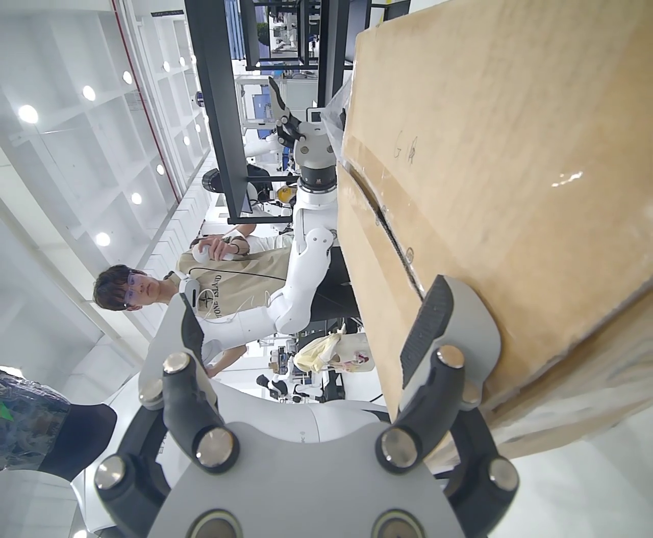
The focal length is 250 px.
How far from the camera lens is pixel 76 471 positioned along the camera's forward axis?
14.86 inches

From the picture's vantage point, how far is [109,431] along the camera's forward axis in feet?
1.330

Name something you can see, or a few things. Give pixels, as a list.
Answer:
- box (510, 153)

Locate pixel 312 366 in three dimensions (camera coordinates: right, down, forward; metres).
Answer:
(-0.035, 0.558, 1.383)

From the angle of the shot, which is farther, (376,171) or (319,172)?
(319,172)

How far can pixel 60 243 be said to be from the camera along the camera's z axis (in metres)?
2.761

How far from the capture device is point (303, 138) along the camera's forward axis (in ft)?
1.133

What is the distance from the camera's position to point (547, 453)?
0.224 m

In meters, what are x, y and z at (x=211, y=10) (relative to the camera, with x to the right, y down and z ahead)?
(-0.283, -0.690, 0.601)

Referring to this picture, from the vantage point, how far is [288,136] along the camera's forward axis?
35.2 centimetres

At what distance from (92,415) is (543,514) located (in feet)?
2.196

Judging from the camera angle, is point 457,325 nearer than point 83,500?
Yes

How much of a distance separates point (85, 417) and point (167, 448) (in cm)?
17.5

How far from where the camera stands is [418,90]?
12.5cm

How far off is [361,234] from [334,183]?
0.603 ft

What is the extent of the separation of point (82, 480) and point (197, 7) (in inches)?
38.00

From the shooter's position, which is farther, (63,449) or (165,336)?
(63,449)

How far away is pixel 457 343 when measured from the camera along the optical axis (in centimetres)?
7.9
